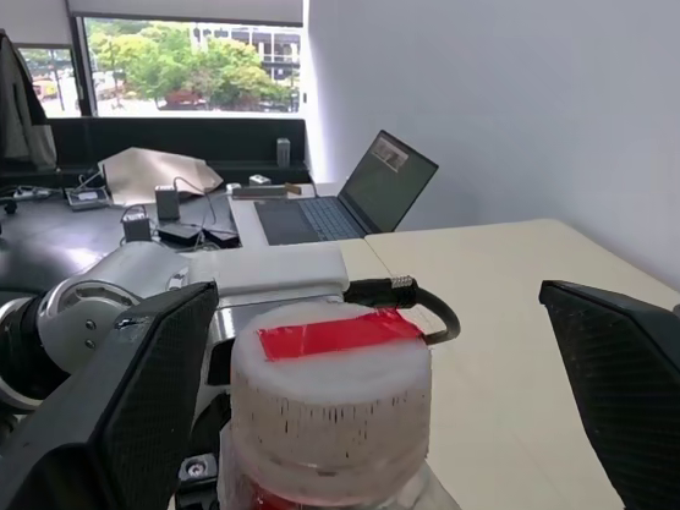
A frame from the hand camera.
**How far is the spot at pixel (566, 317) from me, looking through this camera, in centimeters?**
9.5

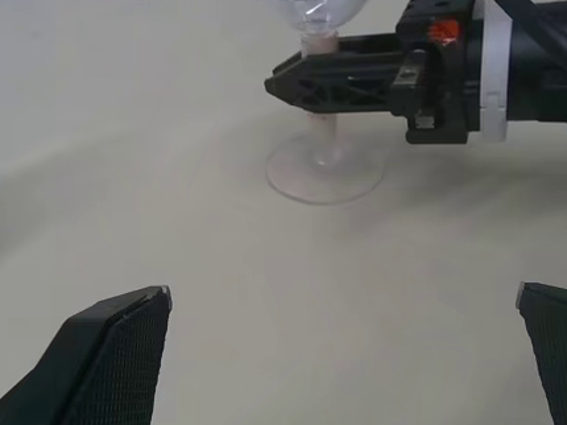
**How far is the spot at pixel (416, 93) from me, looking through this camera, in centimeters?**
20.3

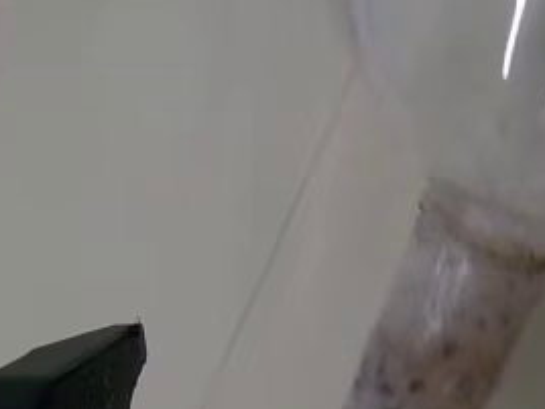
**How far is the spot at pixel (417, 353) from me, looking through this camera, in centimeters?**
10.1

